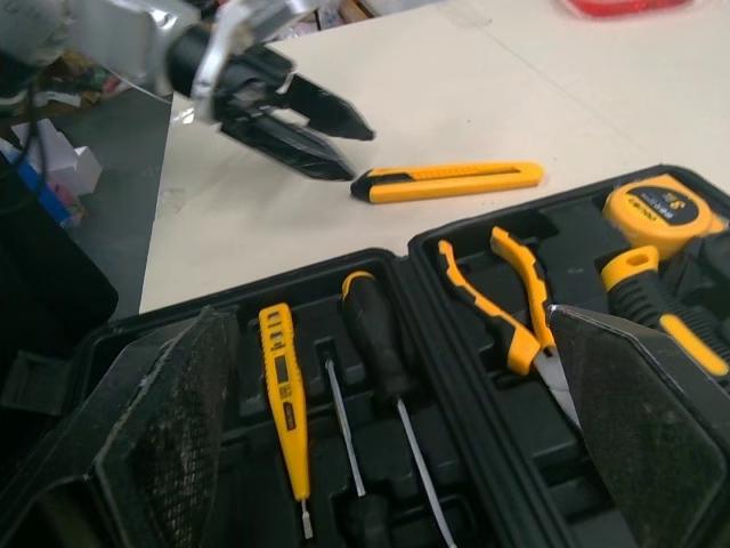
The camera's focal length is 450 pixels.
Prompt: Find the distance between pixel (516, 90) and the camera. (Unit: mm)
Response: 436mm or so.

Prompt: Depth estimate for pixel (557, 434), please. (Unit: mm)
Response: Roughly 184mm.

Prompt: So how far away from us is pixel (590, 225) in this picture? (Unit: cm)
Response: Somewhere near 26.0cm.

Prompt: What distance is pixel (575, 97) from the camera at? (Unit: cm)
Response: Somewhere near 41.1cm.

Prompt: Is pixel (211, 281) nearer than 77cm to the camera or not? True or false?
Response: True

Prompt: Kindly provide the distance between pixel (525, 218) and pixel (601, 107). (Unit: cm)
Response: It comes to 20.3cm.

